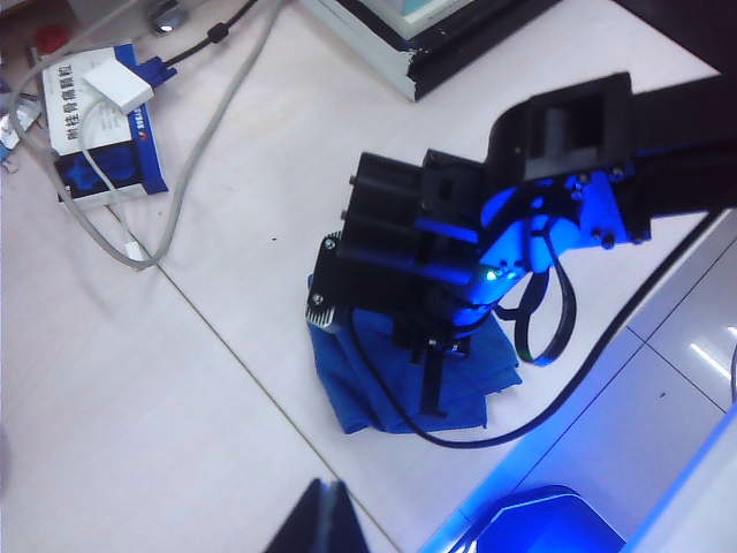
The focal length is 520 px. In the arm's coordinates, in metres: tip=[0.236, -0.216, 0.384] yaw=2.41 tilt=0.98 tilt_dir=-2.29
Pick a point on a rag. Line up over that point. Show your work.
Rag: at (380, 393)
Where the gripper would land: (370, 534)
Offset right in the image ≈ 0.006 m
Offset up in the image ≈ 0.103 m
Image right, in the arm's axes = (cos(yaw), sin(yaw)) = (cos(2.41), sin(2.41)) = (-0.744, 0.668)
Image up, in the arm's axes = (-sin(yaw), cos(yaw)) = (-0.668, -0.744)
Move = offset right · image right + offset up · image up = 0.006 · (-0.744, 0.668) + 0.103 · (-0.668, -0.744) = (-0.073, -0.073) m
Target = tip + move = (0.236, -0.216) + (-0.073, -0.073) = (0.163, -0.289) m
Distance to move = √((-0.073)² + (-0.073)²) = 0.103 m
Lined up before moving (within 0.02 m)? 0.103 ≥ 0.02, so no
